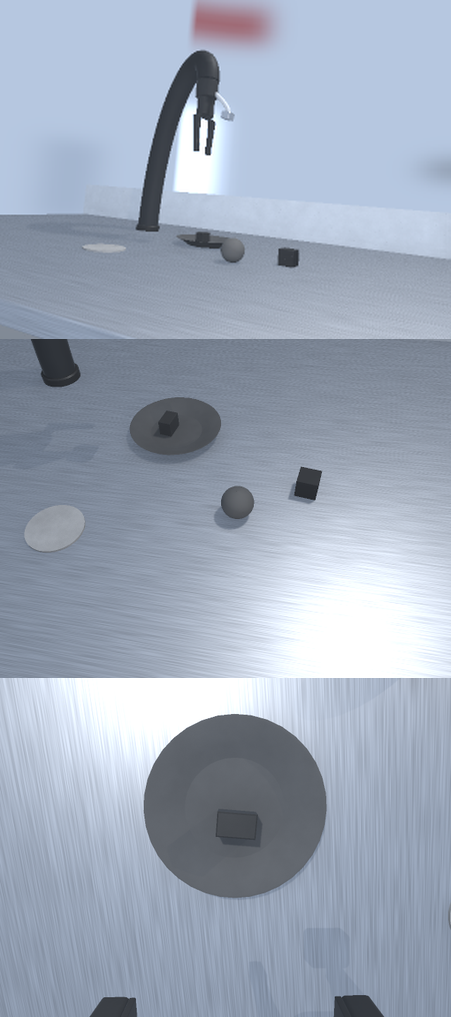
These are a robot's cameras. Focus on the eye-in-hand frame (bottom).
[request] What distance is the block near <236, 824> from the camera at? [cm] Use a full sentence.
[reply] The depth of the block near <236, 824> is 35.6 centimeters.
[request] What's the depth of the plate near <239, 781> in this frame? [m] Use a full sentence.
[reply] From where the picture was taken, the plate near <239, 781> is about 0.382 meters away.
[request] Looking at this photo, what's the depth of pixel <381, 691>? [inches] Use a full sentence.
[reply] In camera coordinates, pixel <381, 691> has a depth of 14.4 inches.
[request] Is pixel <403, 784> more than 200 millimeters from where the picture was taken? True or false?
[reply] True.
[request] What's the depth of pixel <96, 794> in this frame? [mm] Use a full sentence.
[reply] The range from the camera to pixel <96, 794> is 392 millimeters.
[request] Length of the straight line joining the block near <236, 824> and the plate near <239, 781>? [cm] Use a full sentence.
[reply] The actual distance between the block near <236, 824> and the plate near <239, 781> is close to 5.4 centimeters.
